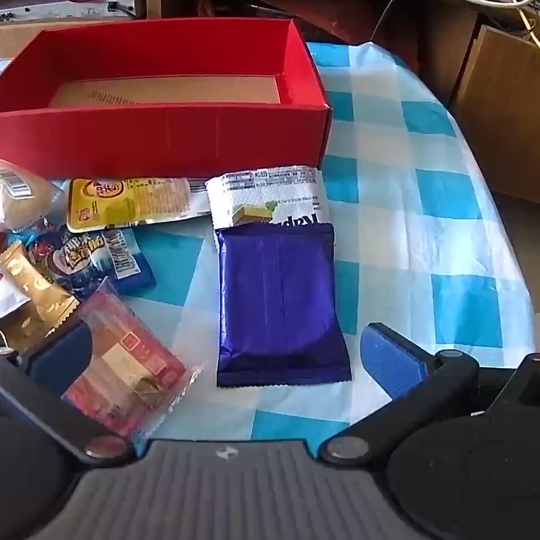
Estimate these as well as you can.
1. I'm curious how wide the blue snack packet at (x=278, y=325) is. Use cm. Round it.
About 7 cm
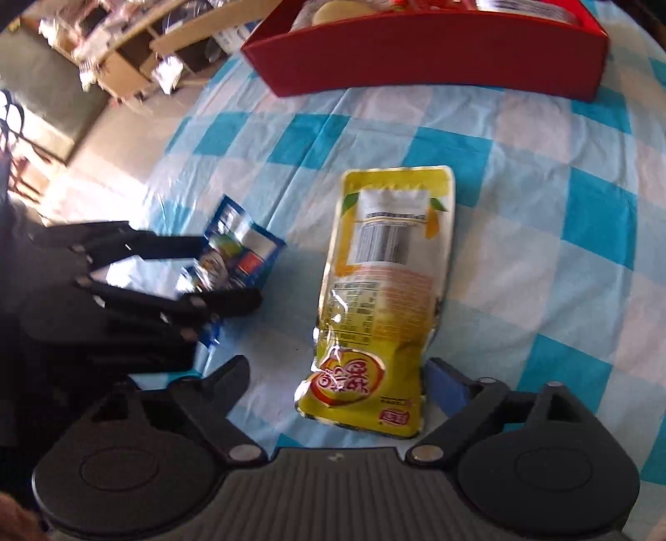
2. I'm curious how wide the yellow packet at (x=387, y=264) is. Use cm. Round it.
About 7 cm
